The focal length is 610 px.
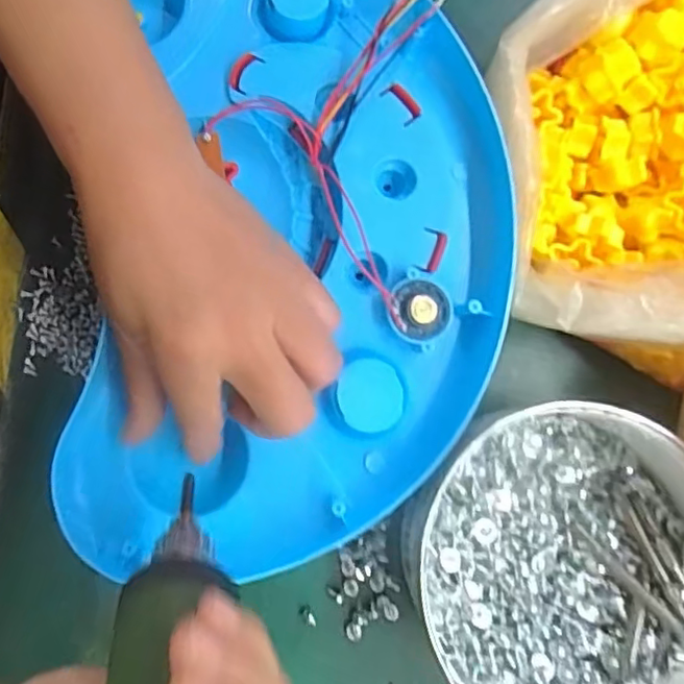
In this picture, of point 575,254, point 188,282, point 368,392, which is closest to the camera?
point 188,282

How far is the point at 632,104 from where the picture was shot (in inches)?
12.60

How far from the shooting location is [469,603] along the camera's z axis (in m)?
0.317

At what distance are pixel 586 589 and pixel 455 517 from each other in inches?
2.98

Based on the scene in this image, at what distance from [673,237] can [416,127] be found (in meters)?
0.136

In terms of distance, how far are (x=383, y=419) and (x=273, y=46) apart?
0.196m

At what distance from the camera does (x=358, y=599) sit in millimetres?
334

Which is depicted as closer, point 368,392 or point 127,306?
point 127,306

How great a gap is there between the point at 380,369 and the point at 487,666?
145mm

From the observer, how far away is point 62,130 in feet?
0.726

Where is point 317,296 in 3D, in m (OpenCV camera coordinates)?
(-0.012, -0.021, 0.268)

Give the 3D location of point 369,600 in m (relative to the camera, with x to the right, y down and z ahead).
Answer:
(0.011, 0.126, 0.334)

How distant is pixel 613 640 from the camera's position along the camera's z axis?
331mm

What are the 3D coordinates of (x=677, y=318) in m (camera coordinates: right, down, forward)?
(0.140, -0.013, 0.283)

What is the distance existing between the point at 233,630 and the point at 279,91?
23.6 centimetres

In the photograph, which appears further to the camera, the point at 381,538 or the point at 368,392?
the point at 381,538

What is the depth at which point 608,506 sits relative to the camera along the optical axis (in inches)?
13.26

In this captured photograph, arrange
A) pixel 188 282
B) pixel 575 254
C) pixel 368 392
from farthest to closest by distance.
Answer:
pixel 575 254 > pixel 368 392 > pixel 188 282

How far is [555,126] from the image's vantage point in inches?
12.80

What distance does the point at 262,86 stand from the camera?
0.296m

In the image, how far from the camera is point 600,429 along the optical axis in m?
0.334

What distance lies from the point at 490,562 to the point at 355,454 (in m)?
0.083

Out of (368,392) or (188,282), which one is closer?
(188,282)
